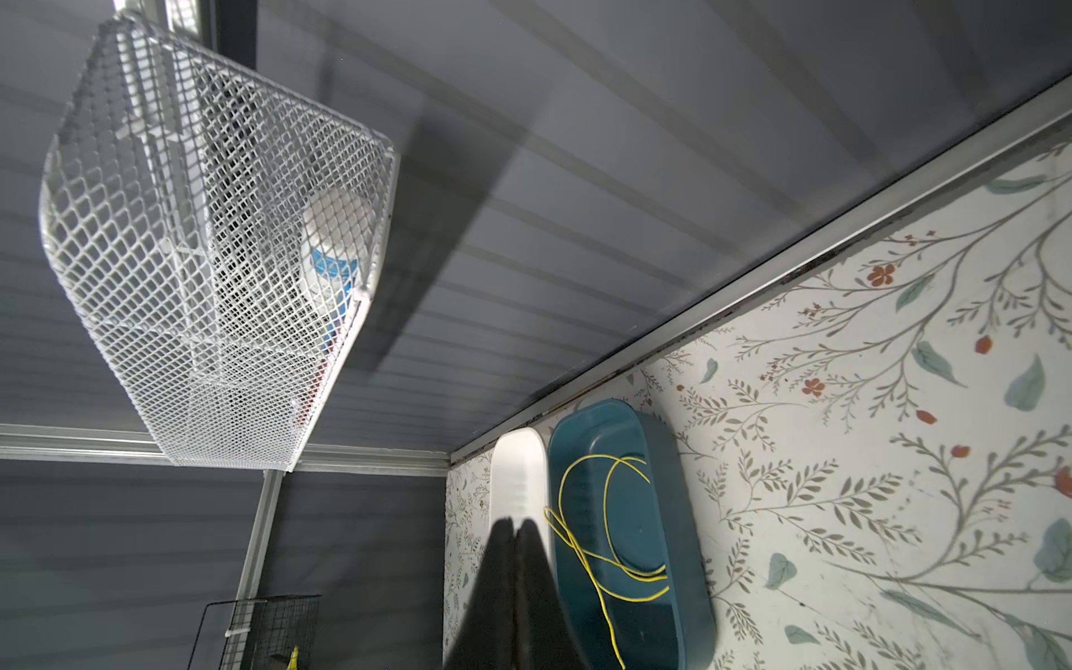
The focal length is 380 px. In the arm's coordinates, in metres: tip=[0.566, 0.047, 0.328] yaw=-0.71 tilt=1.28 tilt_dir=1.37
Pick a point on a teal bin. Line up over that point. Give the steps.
Teal bin: pixel (664, 640)
Where the gripper would land: (930, 546)
Gap right in the picture ≈ -0.225 m
Gap up in the picture ≈ -0.072 m
Picture right, in the arm's axes = (cos(yaw), sin(yaw)) = (cos(-0.71), sin(-0.71)) = (0.758, -0.652)
Picture up, in the arm's axes = (-sin(yaw), cos(yaw)) = (0.652, 0.758)
Move = gap right × picture right + gap up × picture up = -0.225 × (0.758, -0.652) + (-0.072) × (0.652, 0.758) = (-0.217, 0.092) m
Target = tip + move = (0.566, 0.047) + (-0.217, 0.092) = (0.349, 0.139) m
Length of the move = √((-0.217)² + 0.092²) = 0.236 m
Lined up before the move (within 0.02 m)? 0.236 ≥ 0.02, so no
